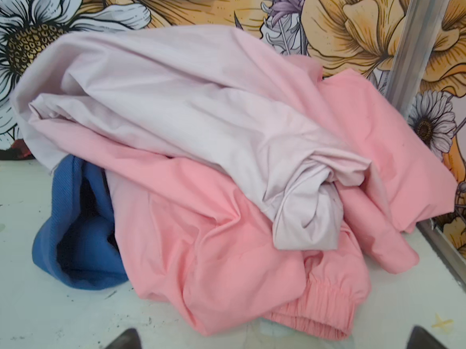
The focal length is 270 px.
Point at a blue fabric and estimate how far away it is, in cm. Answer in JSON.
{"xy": [77, 253], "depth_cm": 25.2}
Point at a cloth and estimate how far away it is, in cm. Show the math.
Pixel: (151, 87)
Opposite edges: (36, 60), (363, 176)
Span in the image = sqrt((363 - 36)^2 + (176 - 60)^2) = 347 px
Actual span ≈ 30.3 cm
Depth = focal length * actual span / span in the image = 270 * 30.3 / 347 = 23.6 cm
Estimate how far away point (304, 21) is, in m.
0.419
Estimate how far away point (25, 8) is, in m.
0.365
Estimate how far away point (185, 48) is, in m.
0.258
